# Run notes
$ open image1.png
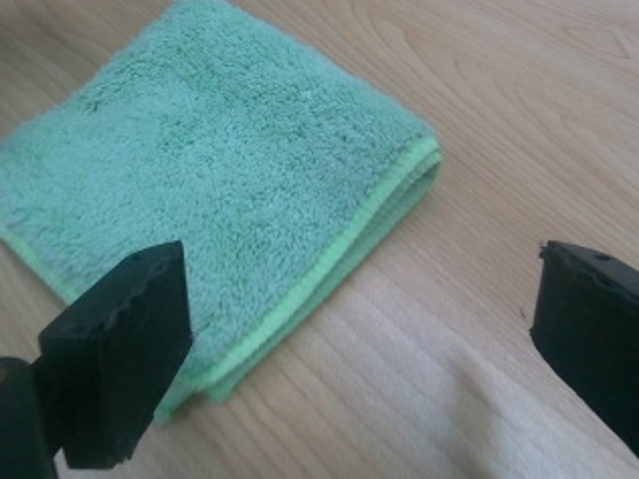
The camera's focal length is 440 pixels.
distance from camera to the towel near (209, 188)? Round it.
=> 15 cm
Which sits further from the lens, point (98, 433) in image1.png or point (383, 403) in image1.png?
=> point (383, 403) in image1.png
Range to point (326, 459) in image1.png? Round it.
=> 12 cm
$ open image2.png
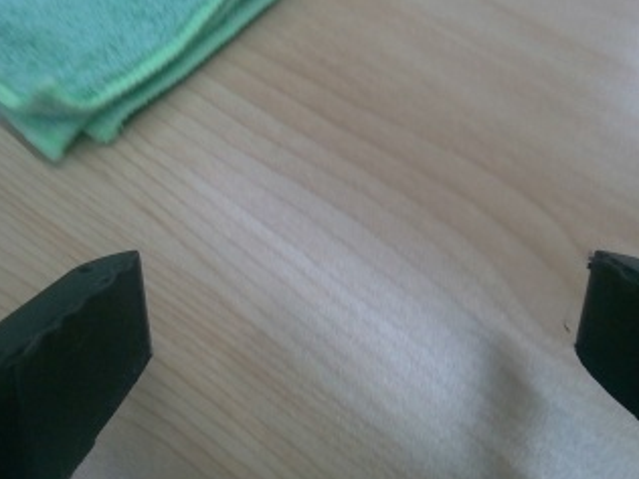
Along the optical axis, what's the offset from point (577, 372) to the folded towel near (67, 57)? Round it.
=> 4 cm
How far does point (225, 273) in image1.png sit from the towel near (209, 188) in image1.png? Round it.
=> 3 cm
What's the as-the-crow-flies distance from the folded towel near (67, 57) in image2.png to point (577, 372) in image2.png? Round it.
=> 19 cm
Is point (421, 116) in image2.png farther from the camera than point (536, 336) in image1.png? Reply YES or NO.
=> YES
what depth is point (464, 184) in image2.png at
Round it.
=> 14 cm
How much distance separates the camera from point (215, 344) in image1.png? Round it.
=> 13 cm
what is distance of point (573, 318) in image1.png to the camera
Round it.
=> 8 cm
